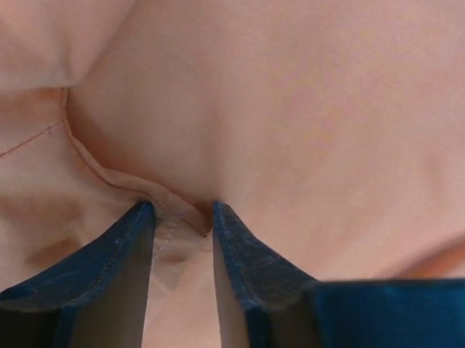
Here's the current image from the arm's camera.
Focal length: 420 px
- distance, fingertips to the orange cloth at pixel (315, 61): 6.6 centimeters
